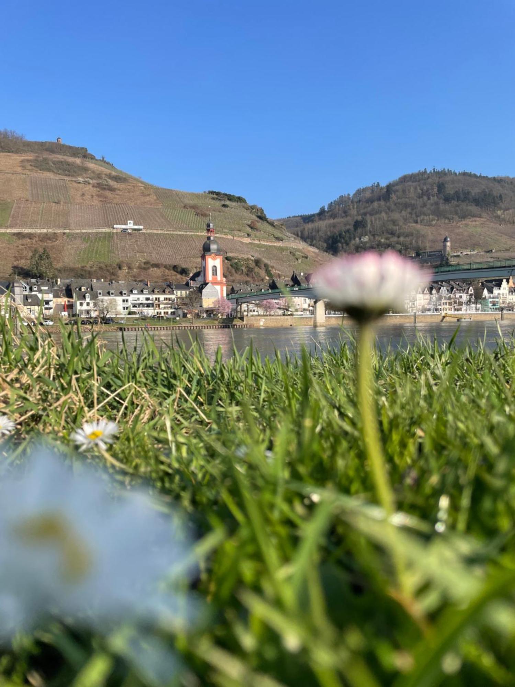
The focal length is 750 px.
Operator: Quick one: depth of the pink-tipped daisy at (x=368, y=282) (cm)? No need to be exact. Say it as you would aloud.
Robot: fourteen centimetres
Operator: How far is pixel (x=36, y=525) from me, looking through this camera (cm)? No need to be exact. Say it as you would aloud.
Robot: fifteen centimetres
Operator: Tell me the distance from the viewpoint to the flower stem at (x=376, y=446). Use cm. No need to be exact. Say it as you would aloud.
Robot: fourteen centimetres
